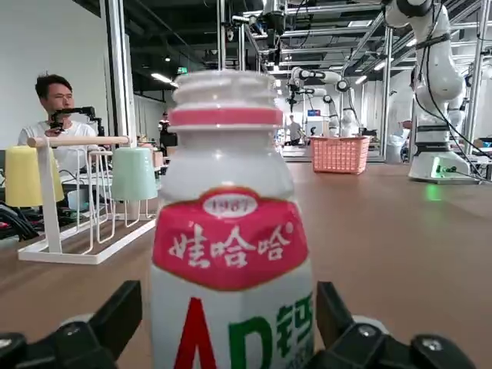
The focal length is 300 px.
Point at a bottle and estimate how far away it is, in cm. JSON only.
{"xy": [231, 277], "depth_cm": 8.6}
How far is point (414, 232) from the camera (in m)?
0.541
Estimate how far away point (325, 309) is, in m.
0.121
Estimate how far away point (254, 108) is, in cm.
9.1
